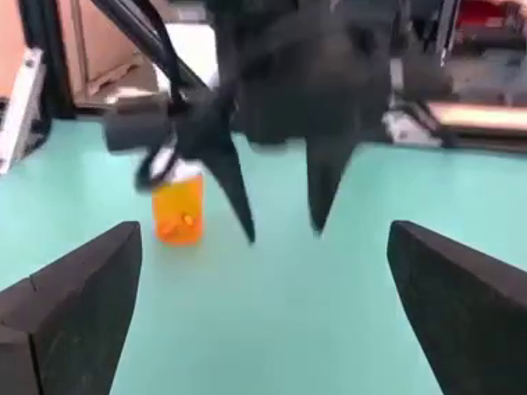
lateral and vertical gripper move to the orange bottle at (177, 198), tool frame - 4 cm to the left, 9 cm down
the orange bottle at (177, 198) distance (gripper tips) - 23 cm
